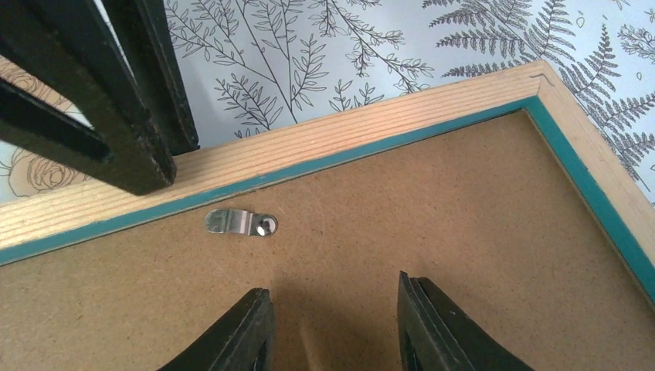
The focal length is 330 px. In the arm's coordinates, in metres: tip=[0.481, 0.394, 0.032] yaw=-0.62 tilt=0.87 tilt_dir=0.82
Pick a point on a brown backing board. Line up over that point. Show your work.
Brown backing board: at (456, 209)
Where the gripper would land: (332, 308)
Offset right in the picture ~ 0.044 m
Offset up in the picture ~ 0.033 m
Picture right, in the arm's axes = (cos(yaw), sin(yaw)) = (cos(-0.62), sin(-0.62)) = (0.814, -0.581)
Picture up, in the arm's axes = (-sin(yaw), cos(yaw)) = (0.581, 0.814)
Move = offset right * picture right + offset up * picture up = 0.044 * (0.814, -0.581) + 0.033 * (0.581, 0.814) = (0.055, 0.001) m
Goal = tip + move = (0.481, 0.394) + (0.055, 0.001) = (0.536, 0.395) m
Distance to move = sqrt(0.055**2 + 0.001**2) = 0.055 m
Lined up before moving (within 0.02 m)? 0.055 >= 0.02, so no
